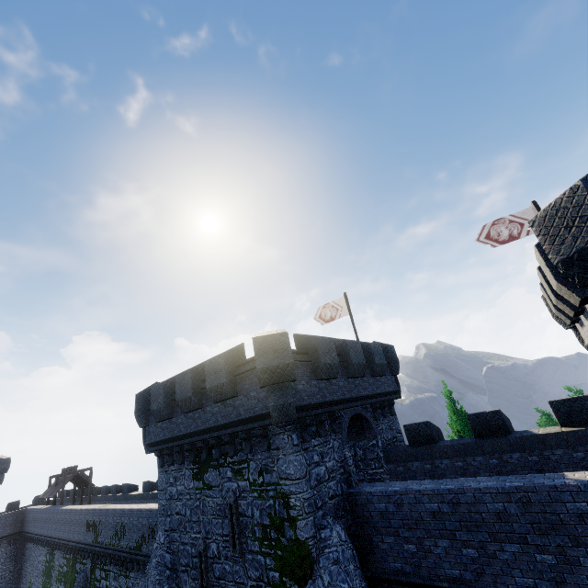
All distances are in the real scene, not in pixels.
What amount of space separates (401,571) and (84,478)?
4235 centimetres

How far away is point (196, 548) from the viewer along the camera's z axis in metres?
12.6

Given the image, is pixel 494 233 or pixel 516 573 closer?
pixel 516 573

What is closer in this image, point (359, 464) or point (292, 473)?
point (292, 473)

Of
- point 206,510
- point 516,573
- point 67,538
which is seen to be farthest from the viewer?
point 67,538

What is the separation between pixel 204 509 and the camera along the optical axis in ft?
41.5

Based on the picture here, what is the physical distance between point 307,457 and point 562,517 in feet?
23.8

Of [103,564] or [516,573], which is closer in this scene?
[516,573]

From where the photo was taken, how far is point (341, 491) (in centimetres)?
1142

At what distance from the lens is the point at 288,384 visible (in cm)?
1075

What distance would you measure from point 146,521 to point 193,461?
1168cm

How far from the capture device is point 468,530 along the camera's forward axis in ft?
29.2

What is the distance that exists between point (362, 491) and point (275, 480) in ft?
11.3

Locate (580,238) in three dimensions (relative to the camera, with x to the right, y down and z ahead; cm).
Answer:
(573, -111, 589)

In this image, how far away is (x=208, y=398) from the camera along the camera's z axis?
1309cm

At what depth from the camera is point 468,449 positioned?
40.2ft

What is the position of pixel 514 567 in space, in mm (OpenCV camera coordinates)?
(6069, 7539, 8109)

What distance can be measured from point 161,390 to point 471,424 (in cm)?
1465

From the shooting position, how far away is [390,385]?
17.2 m

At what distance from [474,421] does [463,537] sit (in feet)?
16.6

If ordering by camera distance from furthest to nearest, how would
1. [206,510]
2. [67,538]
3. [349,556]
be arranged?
[67,538] → [206,510] → [349,556]

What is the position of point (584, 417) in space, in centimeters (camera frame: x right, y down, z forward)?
(1056, 449, 1067)

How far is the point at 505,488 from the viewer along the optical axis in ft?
27.9
